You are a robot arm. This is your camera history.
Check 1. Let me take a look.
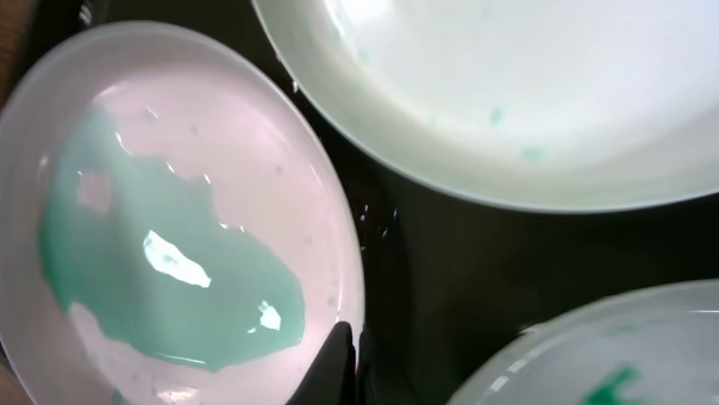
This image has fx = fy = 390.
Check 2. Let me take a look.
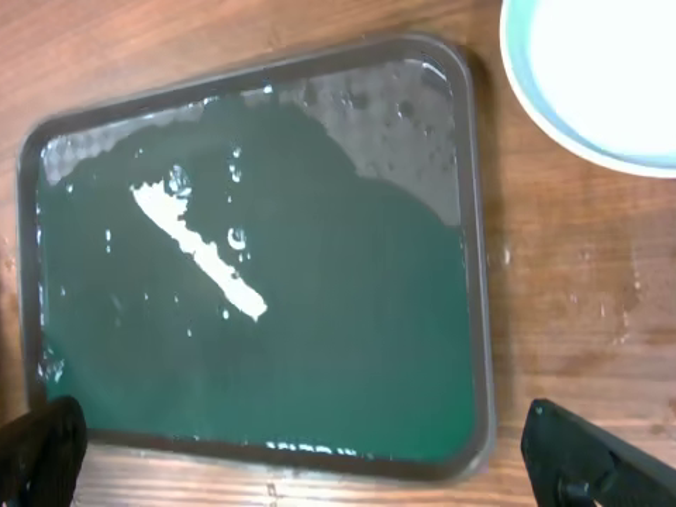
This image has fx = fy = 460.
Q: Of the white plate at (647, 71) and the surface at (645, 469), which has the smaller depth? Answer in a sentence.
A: That would be the surface at (645, 469).
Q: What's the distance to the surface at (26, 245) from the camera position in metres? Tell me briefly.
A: Somewhere near 0.413 m.
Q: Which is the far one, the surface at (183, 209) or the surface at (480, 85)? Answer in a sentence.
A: That would be the surface at (183, 209).
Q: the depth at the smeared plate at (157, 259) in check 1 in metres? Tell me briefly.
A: 0.165 m, roughly.
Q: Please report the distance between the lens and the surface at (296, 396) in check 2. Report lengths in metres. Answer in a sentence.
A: That's 0.337 m.
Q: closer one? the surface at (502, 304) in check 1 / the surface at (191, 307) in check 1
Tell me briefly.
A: the surface at (502, 304) in check 1
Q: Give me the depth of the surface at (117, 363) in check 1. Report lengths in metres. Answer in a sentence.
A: It's 0.177 m away.
